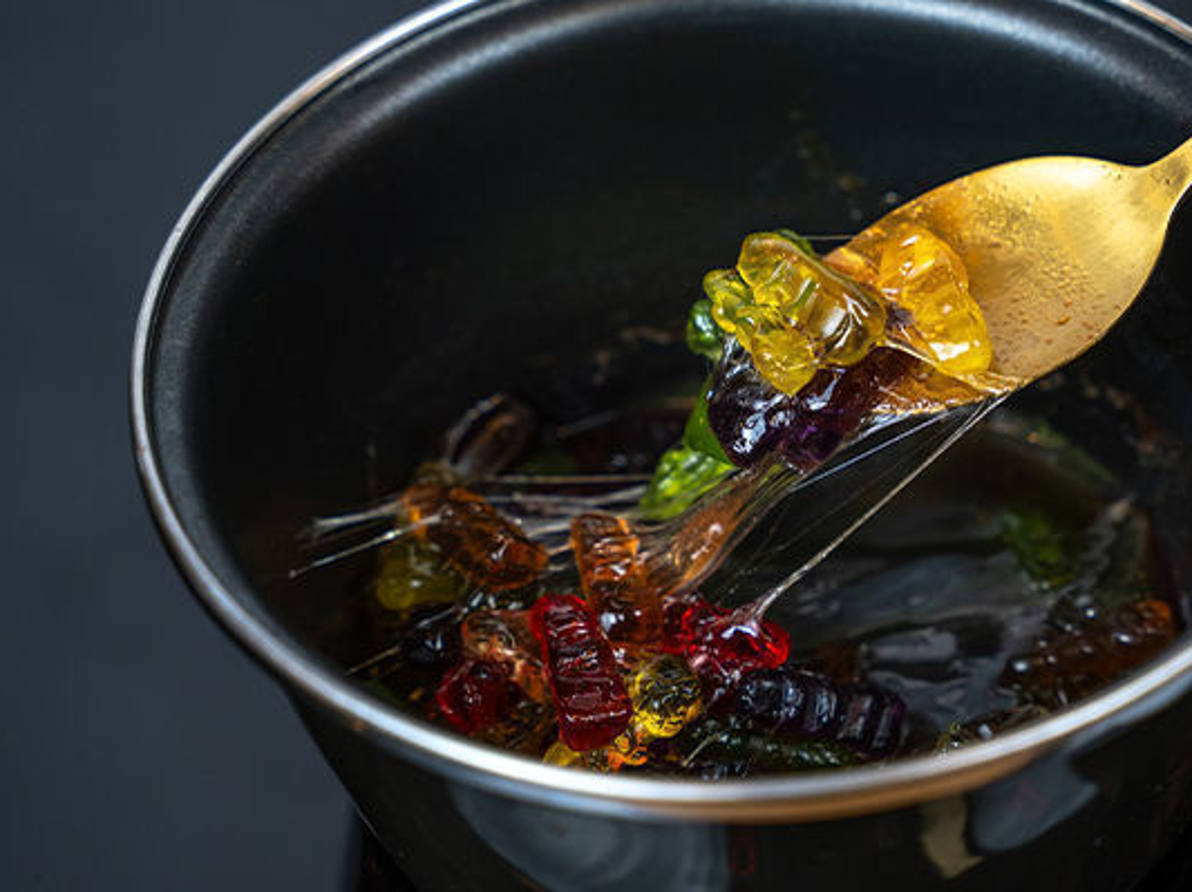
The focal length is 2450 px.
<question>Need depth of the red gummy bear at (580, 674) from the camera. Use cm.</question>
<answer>around 24.5 centimetres</answer>
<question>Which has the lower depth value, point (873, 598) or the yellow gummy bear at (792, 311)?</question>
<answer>the yellow gummy bear at (792, 311)</answer>
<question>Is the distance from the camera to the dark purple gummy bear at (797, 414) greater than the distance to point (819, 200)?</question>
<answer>no</answer>
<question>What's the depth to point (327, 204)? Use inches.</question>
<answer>around 10.2 inches</answer>
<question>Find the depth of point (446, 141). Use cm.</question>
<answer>around 27.0 centimetres</answer>
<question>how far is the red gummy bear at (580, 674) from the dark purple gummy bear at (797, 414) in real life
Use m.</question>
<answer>around 0.034 metres</answer>
